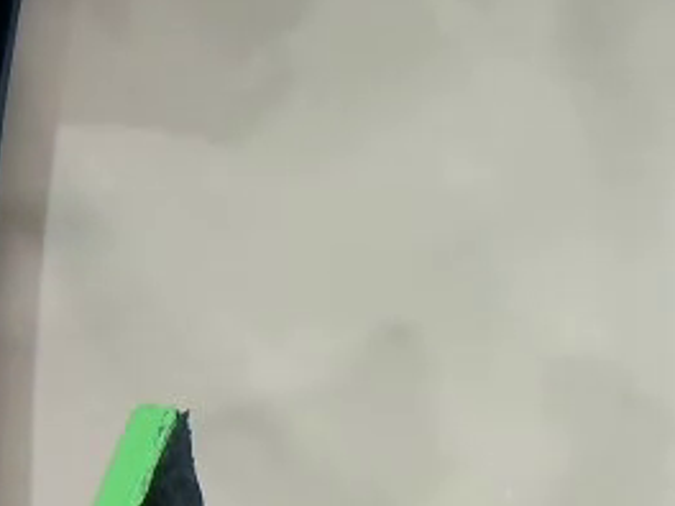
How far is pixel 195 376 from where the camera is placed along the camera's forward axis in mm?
265

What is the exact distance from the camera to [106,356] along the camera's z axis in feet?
0.87

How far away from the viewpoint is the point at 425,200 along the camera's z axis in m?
0.26

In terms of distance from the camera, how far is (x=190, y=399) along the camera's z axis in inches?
10.42

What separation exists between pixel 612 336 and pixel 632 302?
0.038 feet

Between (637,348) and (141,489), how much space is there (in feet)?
0.58

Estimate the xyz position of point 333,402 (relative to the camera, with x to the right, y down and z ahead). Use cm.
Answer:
(-0.2, 4.3, 26.3)

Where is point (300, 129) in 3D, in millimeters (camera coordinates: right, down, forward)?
(-11, -36, 267)

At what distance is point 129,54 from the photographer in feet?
0.89

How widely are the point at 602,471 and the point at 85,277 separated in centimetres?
16.1

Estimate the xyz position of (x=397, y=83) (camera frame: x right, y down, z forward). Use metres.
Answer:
(0.017, -0.049, 0.266)

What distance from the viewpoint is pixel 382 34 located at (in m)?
0.27

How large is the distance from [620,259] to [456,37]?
0.266ft

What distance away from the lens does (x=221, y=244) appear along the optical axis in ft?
0.87

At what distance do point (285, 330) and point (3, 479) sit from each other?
0.10 metres

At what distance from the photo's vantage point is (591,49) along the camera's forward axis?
263 millimetres

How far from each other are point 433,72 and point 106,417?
140 mm

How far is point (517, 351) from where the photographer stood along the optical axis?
261 millimetres
